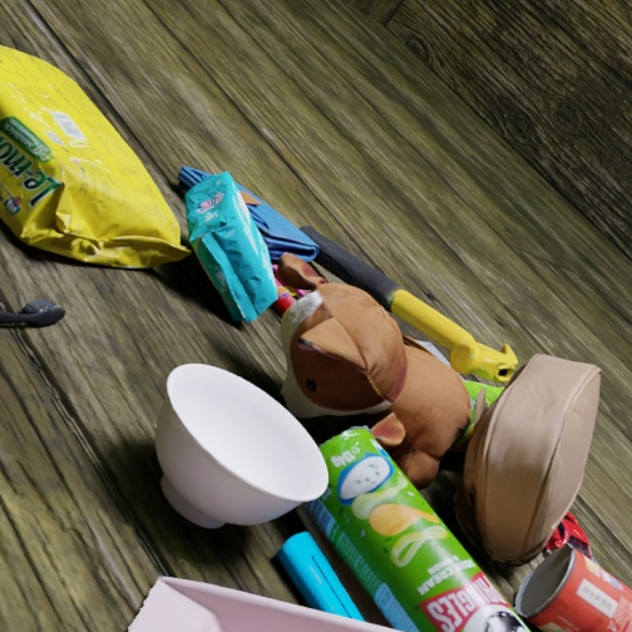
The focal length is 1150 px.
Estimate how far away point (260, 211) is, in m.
1.149
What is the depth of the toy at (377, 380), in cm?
92.0
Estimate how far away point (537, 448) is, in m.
0.932
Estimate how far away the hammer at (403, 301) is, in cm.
117.1
